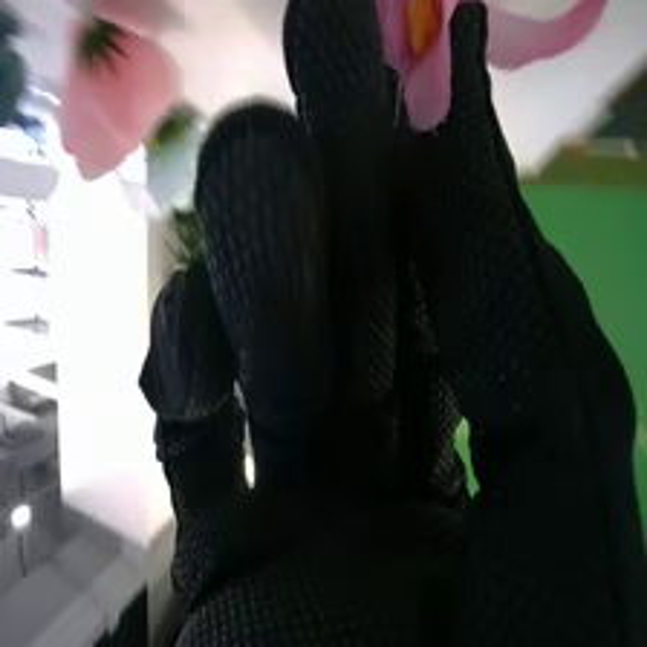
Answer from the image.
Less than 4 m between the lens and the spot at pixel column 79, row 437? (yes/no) Yes
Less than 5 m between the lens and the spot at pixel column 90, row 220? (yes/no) Yes
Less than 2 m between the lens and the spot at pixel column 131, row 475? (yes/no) No
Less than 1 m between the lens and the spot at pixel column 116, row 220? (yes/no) No
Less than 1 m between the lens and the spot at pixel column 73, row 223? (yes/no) No
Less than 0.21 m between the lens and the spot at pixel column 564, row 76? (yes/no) Yes
